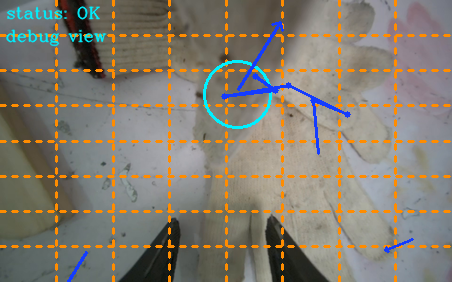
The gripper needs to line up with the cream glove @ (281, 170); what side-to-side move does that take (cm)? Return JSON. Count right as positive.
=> {"right_cm": 4.2}
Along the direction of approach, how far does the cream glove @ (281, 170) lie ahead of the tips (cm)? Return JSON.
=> {"value_cm": 2.9}
